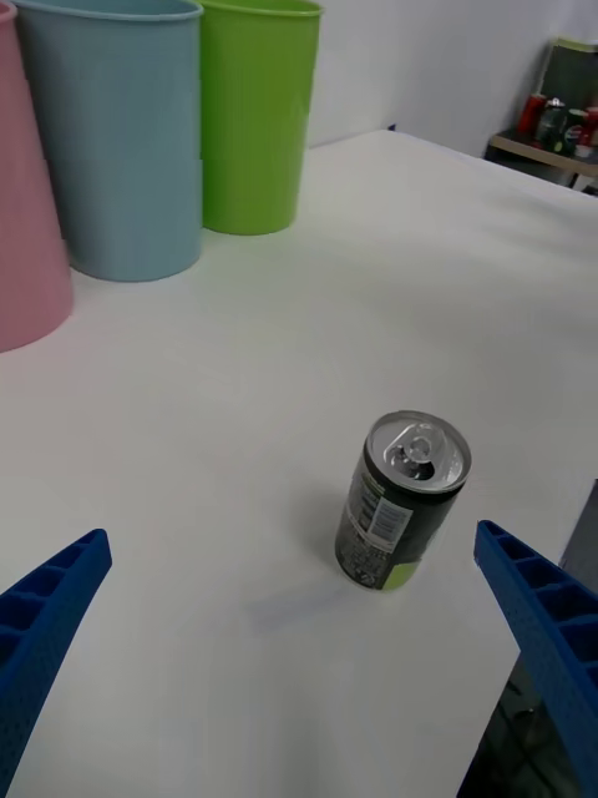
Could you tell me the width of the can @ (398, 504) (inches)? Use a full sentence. The can @ (398, 504) measures 2.0 inches across.
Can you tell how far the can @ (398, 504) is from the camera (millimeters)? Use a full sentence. The can @ (398, 504) is at a depth of 234 millimeters.
